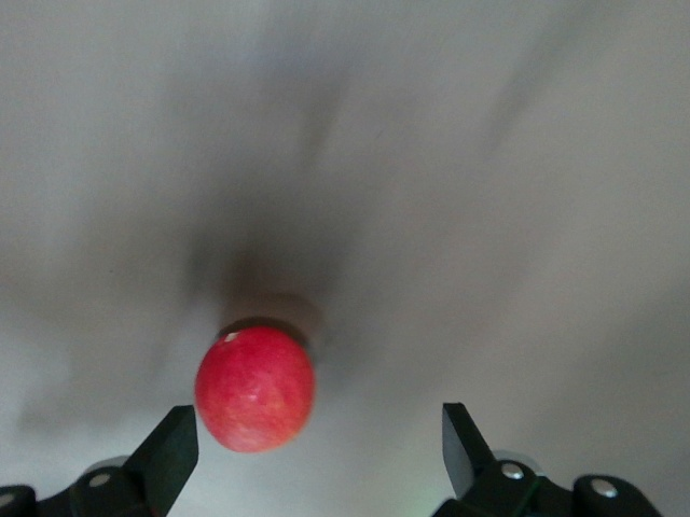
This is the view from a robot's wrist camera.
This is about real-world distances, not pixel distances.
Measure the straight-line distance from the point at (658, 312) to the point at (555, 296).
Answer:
9 cm
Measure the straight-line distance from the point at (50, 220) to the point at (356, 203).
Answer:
17 cm
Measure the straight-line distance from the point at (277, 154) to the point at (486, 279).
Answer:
16 cm
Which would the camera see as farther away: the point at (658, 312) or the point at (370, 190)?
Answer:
The point at (658, 312)
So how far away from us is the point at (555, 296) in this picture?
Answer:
29 cm
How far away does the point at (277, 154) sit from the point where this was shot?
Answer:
22 cm
